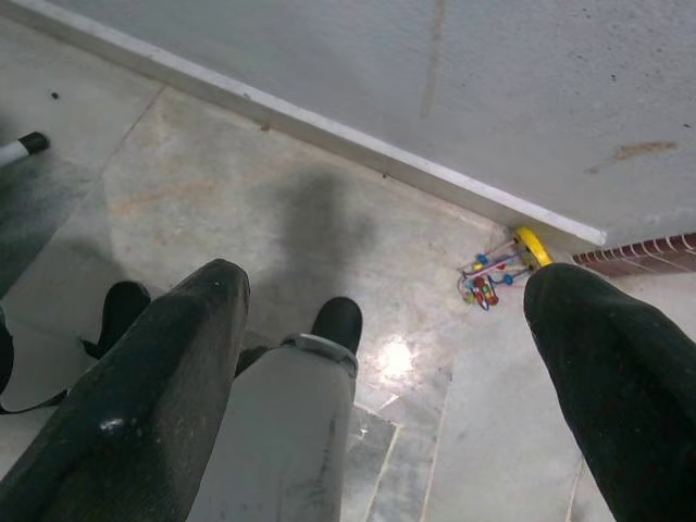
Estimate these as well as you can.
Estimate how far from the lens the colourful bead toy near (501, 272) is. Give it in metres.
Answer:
0.636 metres
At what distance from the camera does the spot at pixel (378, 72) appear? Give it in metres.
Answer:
0.407 metres
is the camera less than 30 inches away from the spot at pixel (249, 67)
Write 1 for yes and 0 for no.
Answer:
1
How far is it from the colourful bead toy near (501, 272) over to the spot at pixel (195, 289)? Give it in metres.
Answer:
0.611 metres
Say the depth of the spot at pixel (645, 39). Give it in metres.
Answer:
0.254 metres
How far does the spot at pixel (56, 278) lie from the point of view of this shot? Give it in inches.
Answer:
26.0 inches
